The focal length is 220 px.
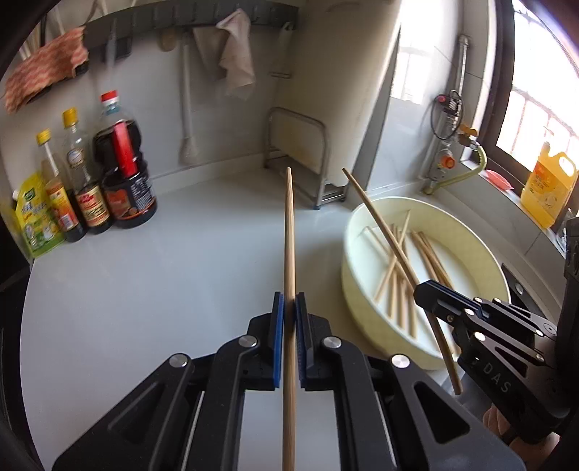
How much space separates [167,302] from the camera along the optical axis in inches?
10.31

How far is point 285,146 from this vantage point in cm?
46.5

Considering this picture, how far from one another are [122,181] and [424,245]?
0.54 metres

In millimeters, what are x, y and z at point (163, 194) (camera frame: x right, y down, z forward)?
(-290, -112, 445)

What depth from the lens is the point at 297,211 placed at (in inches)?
16.99

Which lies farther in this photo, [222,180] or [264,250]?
[222,180]

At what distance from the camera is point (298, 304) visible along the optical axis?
109 millimetres

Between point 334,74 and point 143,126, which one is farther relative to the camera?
point 143,126

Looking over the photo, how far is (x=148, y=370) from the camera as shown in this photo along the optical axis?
0.623 ft

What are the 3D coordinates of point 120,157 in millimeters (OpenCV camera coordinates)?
(-280, -144, 269)

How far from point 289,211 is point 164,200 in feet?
1.23

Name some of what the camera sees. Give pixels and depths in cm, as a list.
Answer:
- white counter (145, 283): 27.7 cm
- metal rack (300, 159): 43.4 cm
- bottles (123, 181): 29.6 cm

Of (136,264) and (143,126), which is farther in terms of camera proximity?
(143,126)

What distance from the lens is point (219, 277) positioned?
302mm

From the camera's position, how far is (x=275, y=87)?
1.407 ft

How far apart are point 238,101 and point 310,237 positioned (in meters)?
0.34

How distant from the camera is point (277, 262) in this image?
333 mm

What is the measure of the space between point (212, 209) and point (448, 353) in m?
0.43
